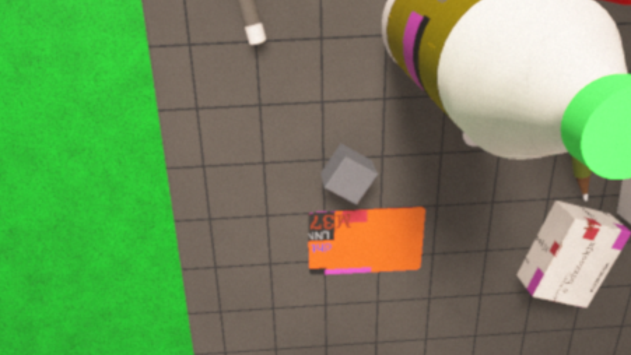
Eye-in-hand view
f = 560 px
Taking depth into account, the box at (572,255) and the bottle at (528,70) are 10.0 inches apart.
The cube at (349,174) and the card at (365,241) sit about 2.9 inches from each other.
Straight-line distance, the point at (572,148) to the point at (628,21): 9.7 inches.
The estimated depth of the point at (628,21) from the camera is 14.7 inches.
